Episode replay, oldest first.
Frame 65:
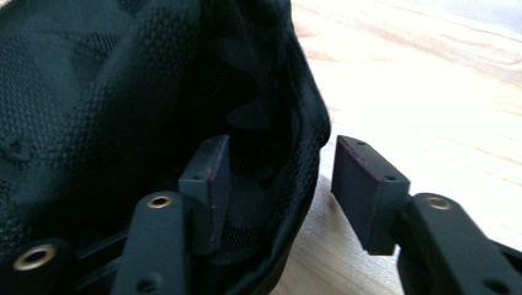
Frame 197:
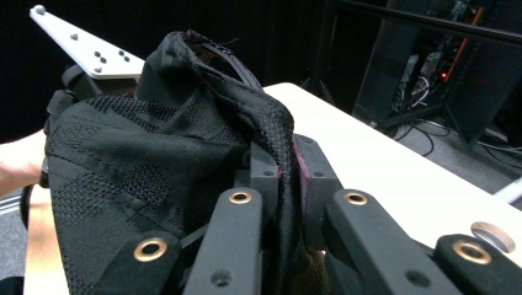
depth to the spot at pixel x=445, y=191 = 41 centimeters
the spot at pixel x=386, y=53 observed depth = 131 centimeters
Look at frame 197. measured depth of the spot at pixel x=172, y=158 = 10 centimeters
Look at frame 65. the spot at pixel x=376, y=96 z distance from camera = 13 centimeters
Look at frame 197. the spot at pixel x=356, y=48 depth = 132 centimeters
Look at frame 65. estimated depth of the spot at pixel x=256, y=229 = 9 centimeters
